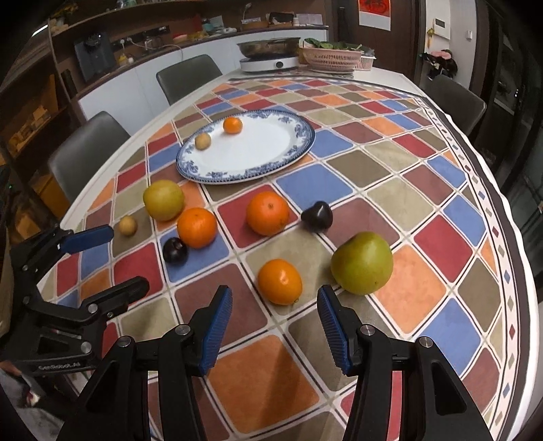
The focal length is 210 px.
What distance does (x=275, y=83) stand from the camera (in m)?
0.53

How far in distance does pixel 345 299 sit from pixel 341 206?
0.10m

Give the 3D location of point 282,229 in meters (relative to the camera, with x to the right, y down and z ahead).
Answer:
(0.007, -0.004, 0.206)

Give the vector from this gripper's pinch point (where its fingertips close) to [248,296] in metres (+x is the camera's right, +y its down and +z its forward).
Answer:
(-0.023, 0.016, 0.042)

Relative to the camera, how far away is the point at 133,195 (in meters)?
0.28

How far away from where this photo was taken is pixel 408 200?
0.21 m

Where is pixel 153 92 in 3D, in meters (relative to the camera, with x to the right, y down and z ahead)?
(-0.709, -0.828, 0.866)

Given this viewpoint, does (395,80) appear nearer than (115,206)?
No

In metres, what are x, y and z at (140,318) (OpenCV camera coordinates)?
(-0.132, 0.084, 0.163)

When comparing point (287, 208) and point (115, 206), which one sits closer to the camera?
point (287, 208)

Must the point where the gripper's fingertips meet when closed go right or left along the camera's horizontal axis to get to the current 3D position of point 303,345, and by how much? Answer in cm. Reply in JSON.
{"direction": "right", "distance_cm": 2.1}

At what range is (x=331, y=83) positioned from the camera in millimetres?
496

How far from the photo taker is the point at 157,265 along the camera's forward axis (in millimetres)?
197

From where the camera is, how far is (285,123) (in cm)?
32.2

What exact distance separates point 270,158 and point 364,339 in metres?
0.25

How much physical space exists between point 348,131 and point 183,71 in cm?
88.5

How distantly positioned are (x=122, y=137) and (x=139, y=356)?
3.172ft

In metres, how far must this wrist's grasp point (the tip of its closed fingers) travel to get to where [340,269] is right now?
0.05

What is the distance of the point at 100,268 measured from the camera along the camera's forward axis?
201mm

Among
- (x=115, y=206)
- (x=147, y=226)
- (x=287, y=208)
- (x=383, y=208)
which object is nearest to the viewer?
(x=287, y=208)

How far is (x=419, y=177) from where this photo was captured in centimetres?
23.4

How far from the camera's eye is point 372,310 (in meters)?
0.15

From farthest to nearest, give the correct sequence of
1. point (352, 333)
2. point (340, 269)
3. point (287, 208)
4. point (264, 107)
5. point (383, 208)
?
point (264, 107)
point (383, 208)
point (287, 208)
point (340, 269)
point (352, 333)

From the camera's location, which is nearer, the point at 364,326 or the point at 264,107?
the point at 364,326

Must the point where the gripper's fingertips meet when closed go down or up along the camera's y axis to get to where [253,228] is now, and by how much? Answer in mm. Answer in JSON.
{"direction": "up", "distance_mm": 41}

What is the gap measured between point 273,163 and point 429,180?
0.22 m

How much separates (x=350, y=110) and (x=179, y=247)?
412 millimetres
